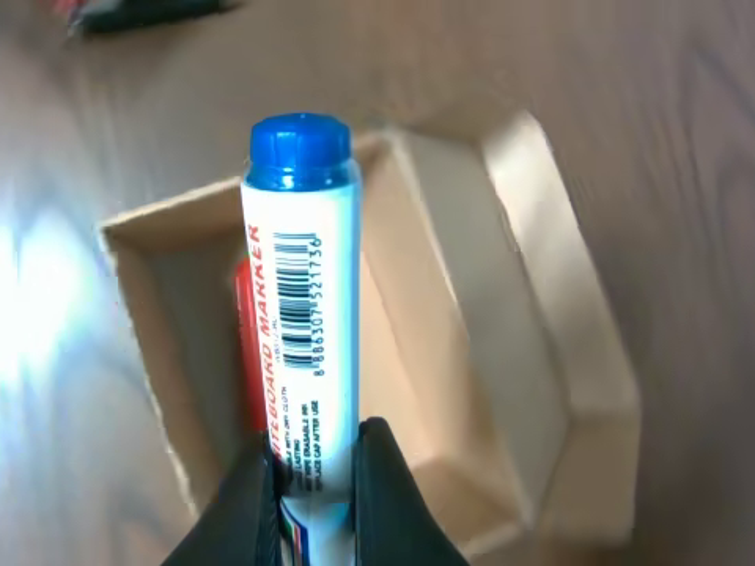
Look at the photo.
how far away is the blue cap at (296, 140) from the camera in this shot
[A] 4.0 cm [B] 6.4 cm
[B]
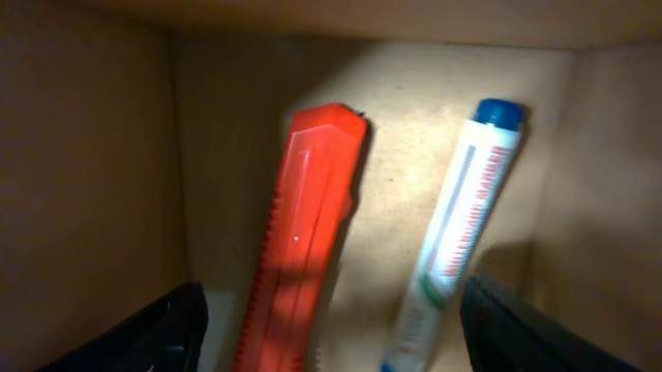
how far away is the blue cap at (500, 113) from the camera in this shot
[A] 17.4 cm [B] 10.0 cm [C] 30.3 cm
[B]
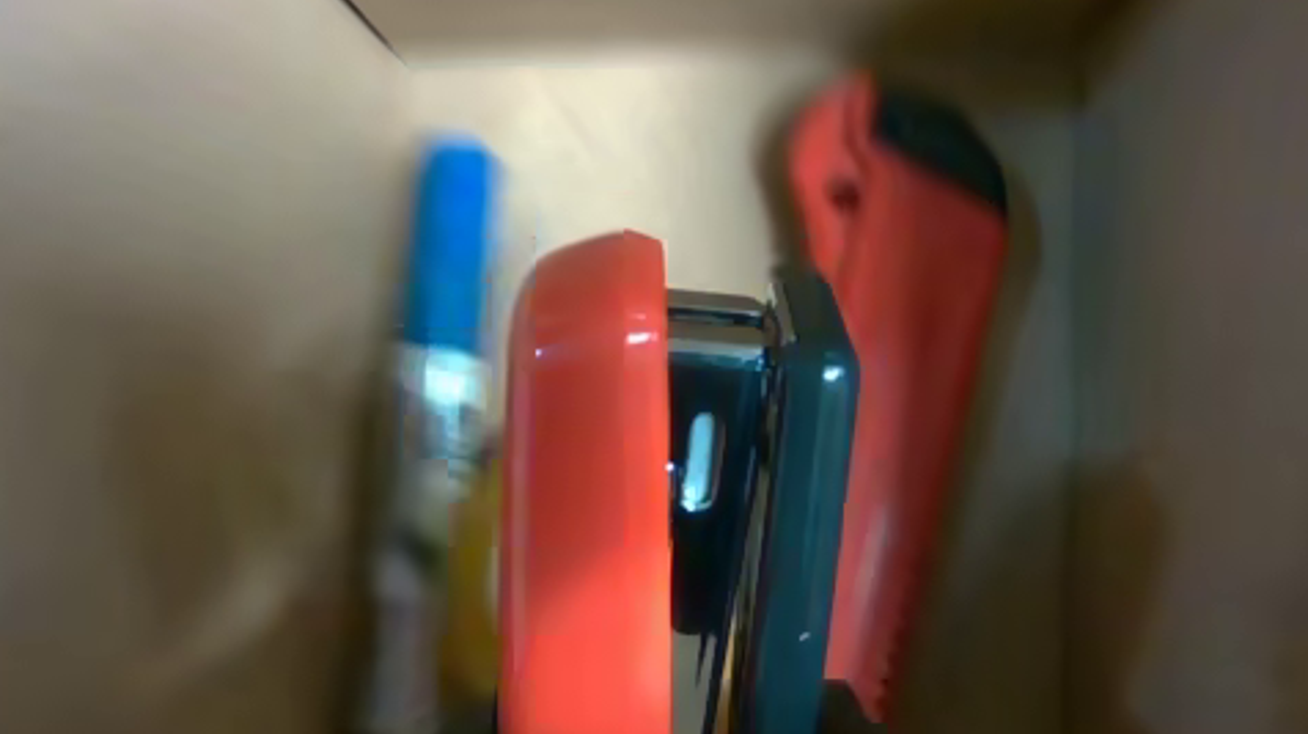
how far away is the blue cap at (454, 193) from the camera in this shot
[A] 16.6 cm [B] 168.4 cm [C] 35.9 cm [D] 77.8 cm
[A]
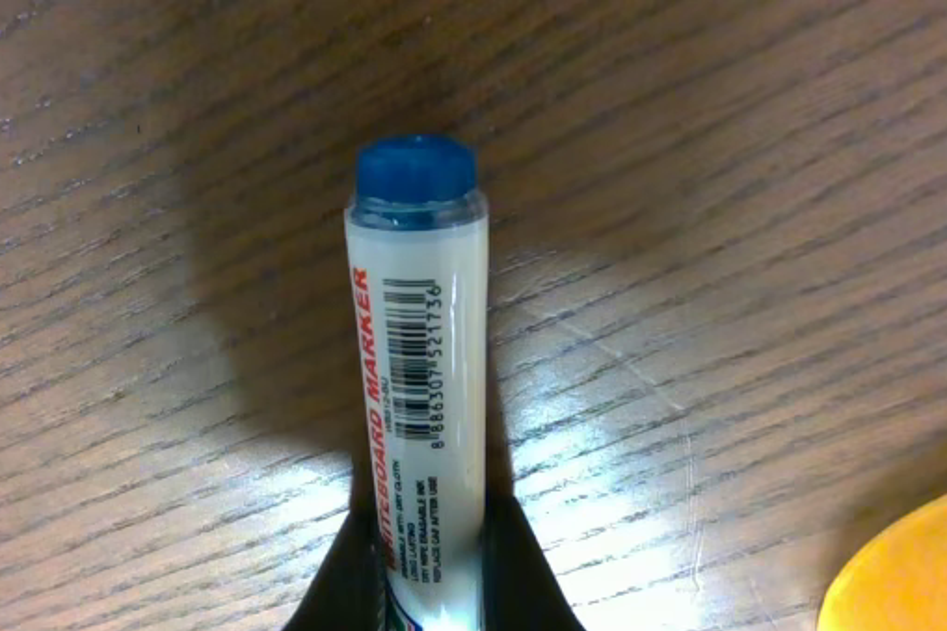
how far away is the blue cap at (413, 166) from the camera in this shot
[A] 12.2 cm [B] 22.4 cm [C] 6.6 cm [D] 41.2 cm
[C]
